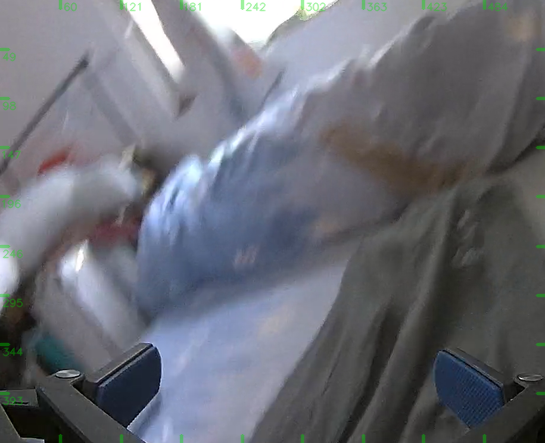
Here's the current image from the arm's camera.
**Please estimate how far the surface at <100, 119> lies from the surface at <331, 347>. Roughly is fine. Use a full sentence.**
A string stretched from the surface at <100, 119> to the surface at <331, 347> would measure 1.7 m.

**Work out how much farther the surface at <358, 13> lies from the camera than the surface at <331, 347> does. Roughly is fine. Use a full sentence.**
In this image, the surface at <358, 13> is behind the surface at <331, 347> by roughly 0.8 m.

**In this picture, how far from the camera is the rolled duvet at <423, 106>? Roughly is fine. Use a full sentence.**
The distance from the camera to the rolled duvet at <423, 106> is 0.8 m.

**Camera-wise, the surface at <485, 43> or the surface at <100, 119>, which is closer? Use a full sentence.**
From the camera's viewpoint, the closer of the surface at <485, 43> and the surface at <100, 119> is the surface at <485, 43>.

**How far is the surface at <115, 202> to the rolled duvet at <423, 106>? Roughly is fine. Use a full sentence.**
The Euclidean distance from the surface at <115, 202> to the rolled duvet at <423, 106> measures 1.1 m.

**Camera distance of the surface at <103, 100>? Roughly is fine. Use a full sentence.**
From where the picture was taken, the surface at <103, 100> is about 1.8 m away.

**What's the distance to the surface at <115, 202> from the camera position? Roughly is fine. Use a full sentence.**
Relative to the camera, the surface at <115, 202> sits at a depth of 1.5 m.

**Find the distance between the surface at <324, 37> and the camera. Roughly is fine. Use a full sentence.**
From the lens, the surface at <324, 37> is about 1.4 m away.

